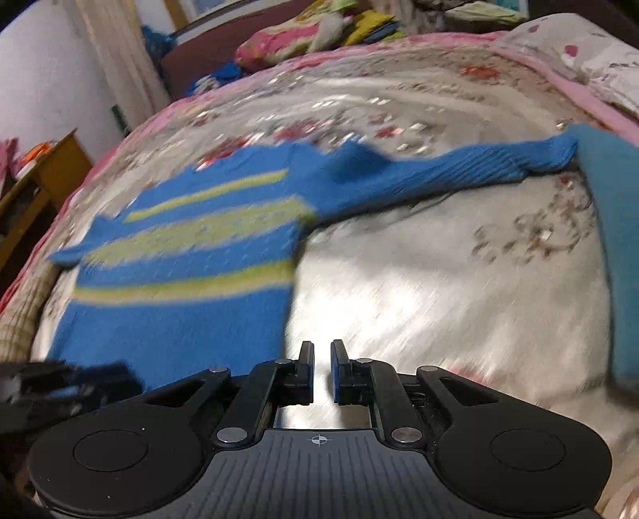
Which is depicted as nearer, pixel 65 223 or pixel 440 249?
pixel 440 249

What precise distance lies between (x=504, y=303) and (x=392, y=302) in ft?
0.257

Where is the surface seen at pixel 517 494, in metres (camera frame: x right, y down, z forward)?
(0.035, 0.039, 0.034)

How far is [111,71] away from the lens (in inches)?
56.81

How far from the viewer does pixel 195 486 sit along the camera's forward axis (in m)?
0.041

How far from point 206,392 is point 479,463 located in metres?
0.069

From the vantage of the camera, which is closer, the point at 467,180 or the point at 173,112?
the point at 467,180

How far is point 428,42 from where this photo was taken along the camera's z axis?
720mm

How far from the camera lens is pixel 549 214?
0.199 metres

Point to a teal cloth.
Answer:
(615, 248)

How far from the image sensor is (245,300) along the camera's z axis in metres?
0.220

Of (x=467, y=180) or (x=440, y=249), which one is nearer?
(x=440, y=249)

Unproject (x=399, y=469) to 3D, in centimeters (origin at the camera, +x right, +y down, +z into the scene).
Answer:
(1.5, 3.7, 4.7)

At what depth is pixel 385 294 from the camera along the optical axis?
7.96 inches

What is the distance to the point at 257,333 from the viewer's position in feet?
0.654

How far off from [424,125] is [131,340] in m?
0.426

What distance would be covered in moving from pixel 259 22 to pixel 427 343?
2.165 meters

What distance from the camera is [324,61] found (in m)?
0.747
